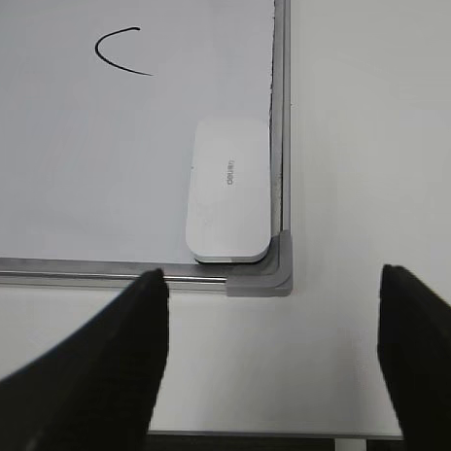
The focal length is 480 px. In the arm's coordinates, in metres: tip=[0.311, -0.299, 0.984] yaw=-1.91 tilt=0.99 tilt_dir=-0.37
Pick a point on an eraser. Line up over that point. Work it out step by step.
Eraser: at (228, 190)
Where the gripper would land: (252, 421)
Offset right in the image ≈ -0.020 m
Offset up in the image ≈ 0.171 m
Image right, in the arm's axes = (cos(yaw), sin(yaw)) = (cos(-1.91), sin(-1.91)) = (-0.333, -0.943)
Image up, in the arm's axes = (-sin(yaw), cos(yaw)) = (0.943, -0.333)
Move = offset right × image right + offset up × image up = -0.020 × (-0.333, -0.943) + 0.171 × (0.943, -0.333) = (0.168, -0.038) m
Goal = tip + move = (0.311, -0.299) + (0.168, -0.038) = (0.479, -0.337) m
Distance to move = √(0.168² + (-0.038)²) = 0.172 m
Lined up already (within 0.02 m)? 0.172 ≥ 0.02, so no
